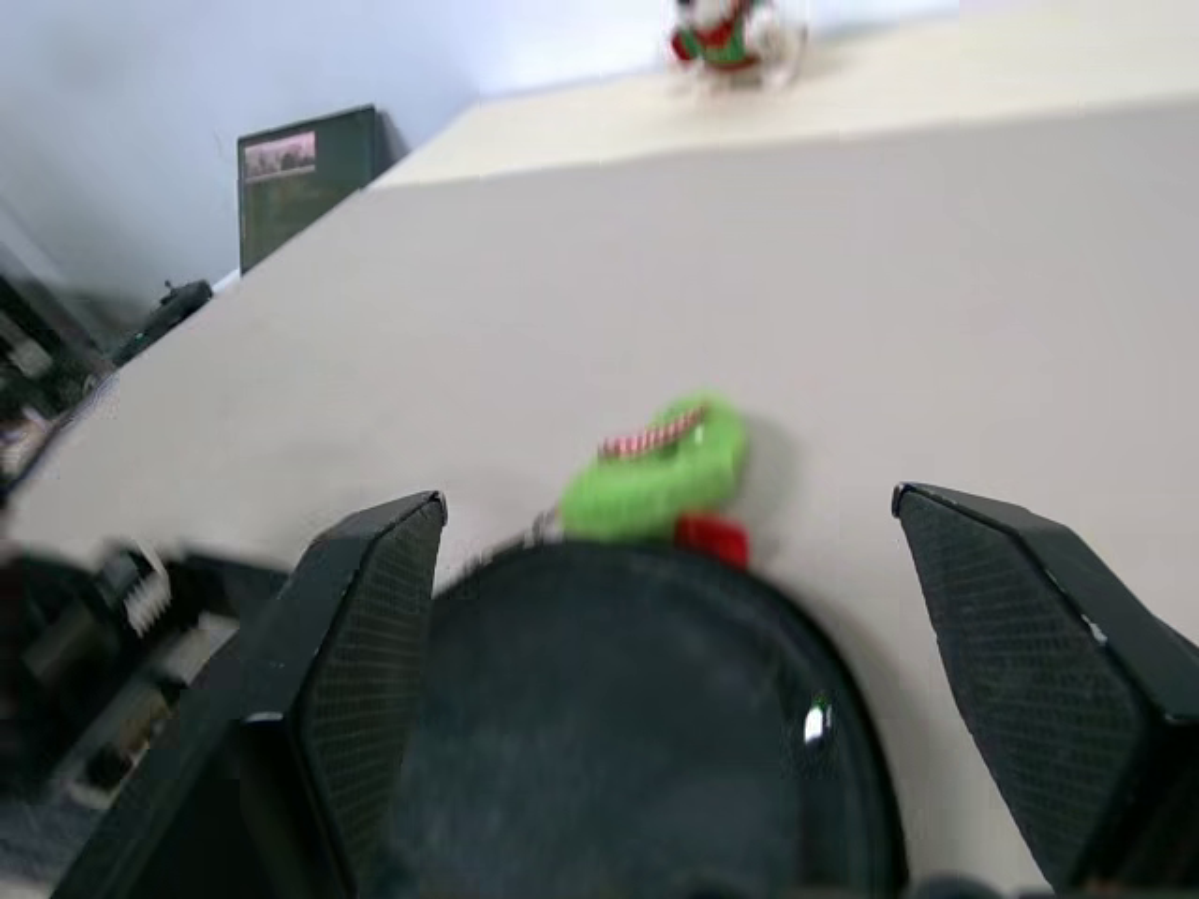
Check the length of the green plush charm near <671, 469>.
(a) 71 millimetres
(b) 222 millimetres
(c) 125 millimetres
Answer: a
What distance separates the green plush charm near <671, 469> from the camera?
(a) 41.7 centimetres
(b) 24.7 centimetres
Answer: b
